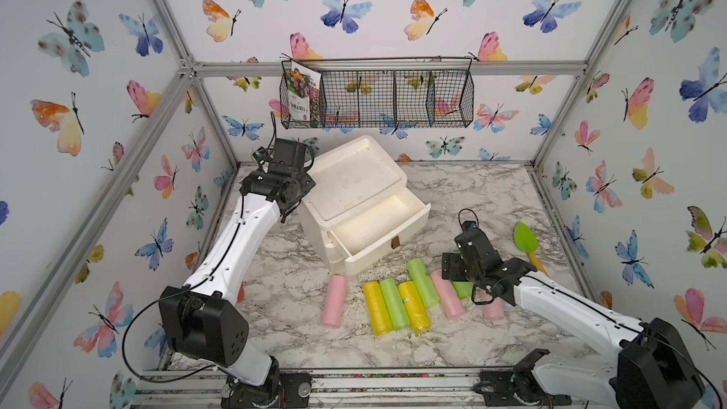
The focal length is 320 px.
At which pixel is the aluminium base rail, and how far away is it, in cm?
(484, 393), 74.3 cm
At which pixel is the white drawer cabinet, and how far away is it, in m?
(359, 200), 0.812 m
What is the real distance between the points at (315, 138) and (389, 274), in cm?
57.3
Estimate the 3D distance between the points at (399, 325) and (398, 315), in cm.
2.3
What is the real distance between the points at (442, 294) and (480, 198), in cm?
41.5
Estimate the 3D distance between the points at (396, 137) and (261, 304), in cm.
72.0
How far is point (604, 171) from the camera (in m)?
0.91
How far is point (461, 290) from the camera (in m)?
0.88
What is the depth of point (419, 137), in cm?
119.2
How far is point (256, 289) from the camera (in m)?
0.92
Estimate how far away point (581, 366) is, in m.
0.55
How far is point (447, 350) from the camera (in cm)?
81.6
